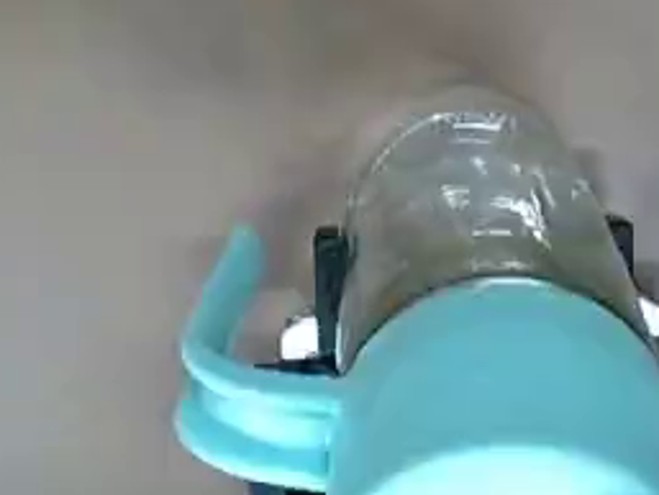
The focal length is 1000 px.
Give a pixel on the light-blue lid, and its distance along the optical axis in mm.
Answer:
(503,478), 131 mm

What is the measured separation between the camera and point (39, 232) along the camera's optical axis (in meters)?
0.366

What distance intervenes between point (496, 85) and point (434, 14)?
0.031 m

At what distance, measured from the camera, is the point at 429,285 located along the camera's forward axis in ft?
0.596

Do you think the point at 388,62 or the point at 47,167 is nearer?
the point at 388,62

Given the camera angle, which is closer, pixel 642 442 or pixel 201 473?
pixel 642 442

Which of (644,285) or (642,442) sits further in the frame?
(644,285)

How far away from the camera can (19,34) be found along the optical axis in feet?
1.122

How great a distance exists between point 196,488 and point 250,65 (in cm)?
16.5

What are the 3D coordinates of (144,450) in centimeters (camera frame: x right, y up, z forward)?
(-6.7, -7.5, 39.1)

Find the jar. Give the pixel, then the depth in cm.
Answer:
(470, 193), 22.5 cm

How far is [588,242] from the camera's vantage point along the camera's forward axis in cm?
20.6

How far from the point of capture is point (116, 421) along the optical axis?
389 mm

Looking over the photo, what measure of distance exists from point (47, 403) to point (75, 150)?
3.92 inches

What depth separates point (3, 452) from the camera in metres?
0.401

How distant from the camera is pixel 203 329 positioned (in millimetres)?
239

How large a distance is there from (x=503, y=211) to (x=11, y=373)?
239 mm

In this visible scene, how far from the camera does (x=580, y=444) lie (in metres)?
0.130

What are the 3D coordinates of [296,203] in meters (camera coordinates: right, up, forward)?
(-0.010, 0.015, 0.347)
